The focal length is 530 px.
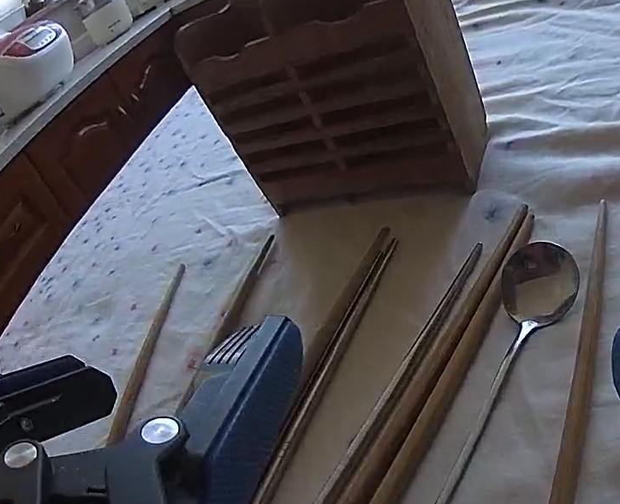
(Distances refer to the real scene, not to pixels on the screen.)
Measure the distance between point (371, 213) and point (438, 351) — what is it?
0.115 meters

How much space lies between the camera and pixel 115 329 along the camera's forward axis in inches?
13.93

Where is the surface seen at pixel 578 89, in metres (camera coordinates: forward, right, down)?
(0.295, 0.169, -0.104)

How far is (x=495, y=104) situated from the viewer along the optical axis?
0.327 m

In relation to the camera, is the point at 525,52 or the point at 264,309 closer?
the point at 264,309

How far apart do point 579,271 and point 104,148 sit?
4.353ft

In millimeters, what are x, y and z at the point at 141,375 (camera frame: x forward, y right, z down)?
(301, -103, 74)

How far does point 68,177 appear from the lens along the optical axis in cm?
121.2

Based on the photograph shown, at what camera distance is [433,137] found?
0.262 meters

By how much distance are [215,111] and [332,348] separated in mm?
159

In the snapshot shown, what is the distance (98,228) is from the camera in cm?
50.6

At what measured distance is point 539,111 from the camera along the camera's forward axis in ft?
0.978

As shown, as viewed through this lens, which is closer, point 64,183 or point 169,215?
point 169,215

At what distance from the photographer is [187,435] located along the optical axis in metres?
0.083

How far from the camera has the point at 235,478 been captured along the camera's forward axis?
0.085m

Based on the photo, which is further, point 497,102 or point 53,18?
point 53,18

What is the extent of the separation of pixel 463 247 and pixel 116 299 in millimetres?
262
